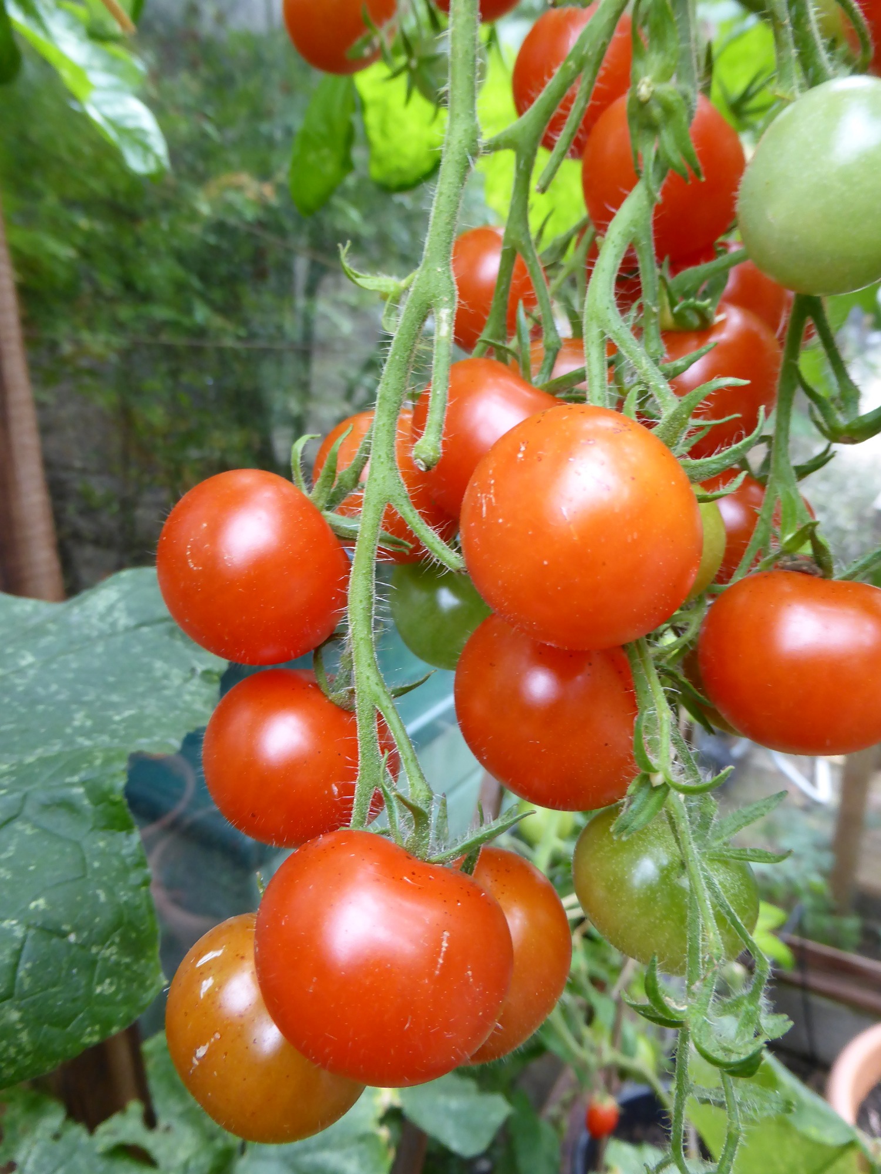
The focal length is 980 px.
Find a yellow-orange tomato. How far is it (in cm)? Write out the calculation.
Location: (243, 1047)
Edge pixels: (189, 951), (299, 1139)
Apparent size = sqrt((299 - 189)^2 + (1139 - 951)^2) = 218 px
Actual size ≈ 2.9 cm
Depth = focal length * actual size / apparent size = 980 * 2.9 / 218 = 13.0 cm
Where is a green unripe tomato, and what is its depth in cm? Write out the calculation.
Location: (652, 891)
Edge pixels: (572, 858), (750, 931)
Apparent size = sqrt((750 - 572)^2 + (931 - 858)^2) = 192 px
Actual size ≈ 2.7 cm
Depth = focal length * actual size / apparent size = 980 * 2.7 / 192 = 13.8 cm
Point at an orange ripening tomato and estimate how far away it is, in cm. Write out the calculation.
Location: (380, 959)
Edge pixels: (272, 877), (484, 1039)
Apparent size = sqrt((484 - 272)^2 + (1039 - 877)^2) = 267 px
Actual size ≈ 3.0 cm
Depth = focal length * actual size / apparent size = 980 * 3.0 / 267 = 11.0 cm
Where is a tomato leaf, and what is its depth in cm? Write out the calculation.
Location: (323, 144)
Edge pixels: (305, 215), (339, 77)
Apparent size = sqrt((339 - 305)^2 + (215 - 77)^2) = 142 px
Actual size ≈ 3.9 cm
Depth = focal length * actual size / apparent size = 980 * 3.9 / 142 = 26.9 cm
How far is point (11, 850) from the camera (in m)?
0.160
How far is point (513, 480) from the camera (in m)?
0.109
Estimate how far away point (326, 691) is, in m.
0.140
